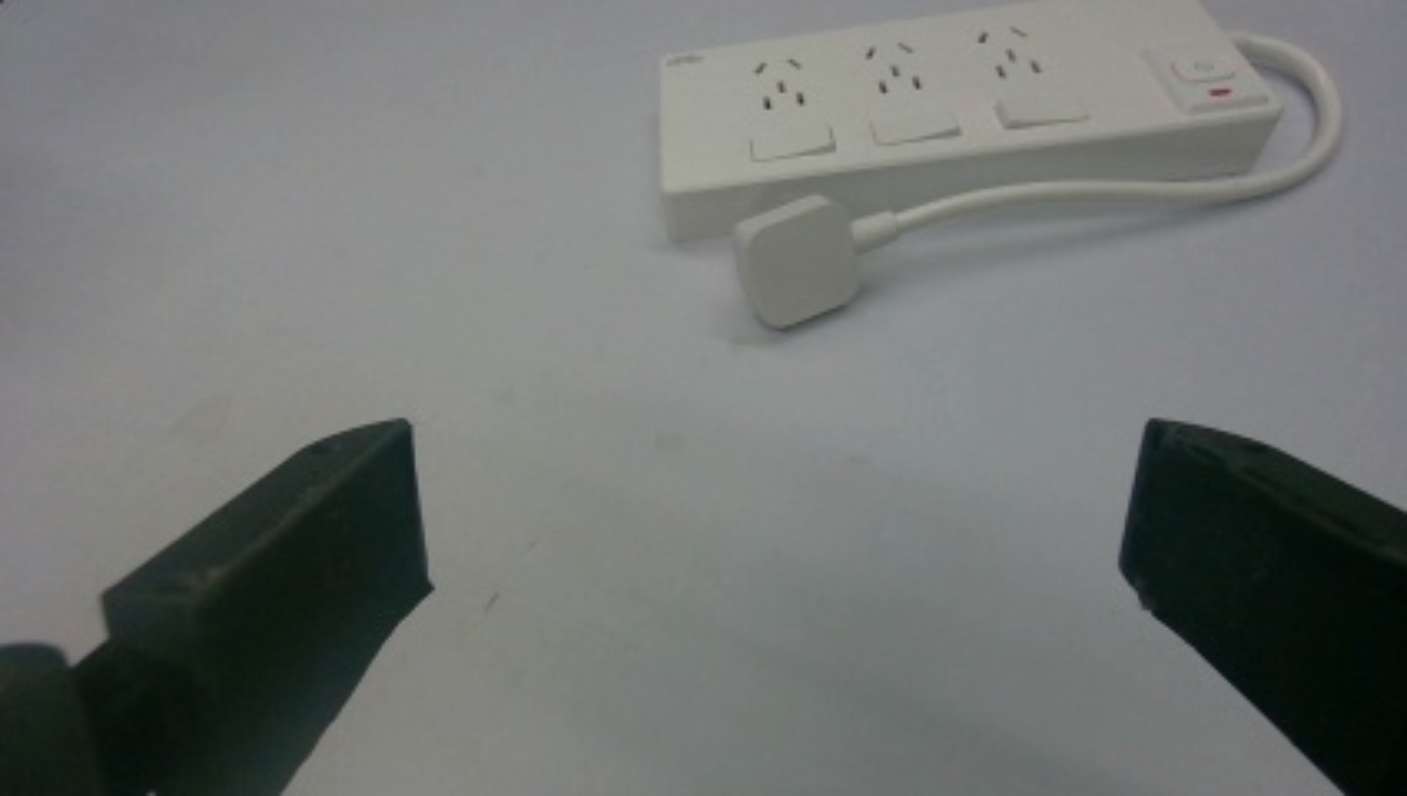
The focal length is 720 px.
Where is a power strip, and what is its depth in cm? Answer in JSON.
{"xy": [887, 117], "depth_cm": 26.1}
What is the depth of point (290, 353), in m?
0.27
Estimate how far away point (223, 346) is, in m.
0.27
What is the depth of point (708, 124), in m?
0.28
